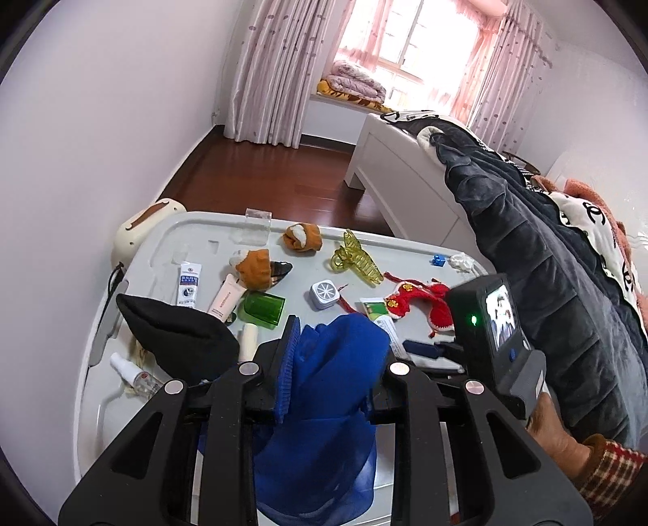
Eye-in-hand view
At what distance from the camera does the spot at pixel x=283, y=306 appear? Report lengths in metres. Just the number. 0.294
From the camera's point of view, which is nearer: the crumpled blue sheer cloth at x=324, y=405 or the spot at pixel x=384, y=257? crumpled blue sheer cloth at x=324, y=405
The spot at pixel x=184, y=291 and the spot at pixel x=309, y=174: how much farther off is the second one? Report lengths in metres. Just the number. 1.237
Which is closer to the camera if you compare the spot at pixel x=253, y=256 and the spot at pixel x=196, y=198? spot at pixel x=253, y=256
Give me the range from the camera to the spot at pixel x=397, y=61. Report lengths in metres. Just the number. 1.895
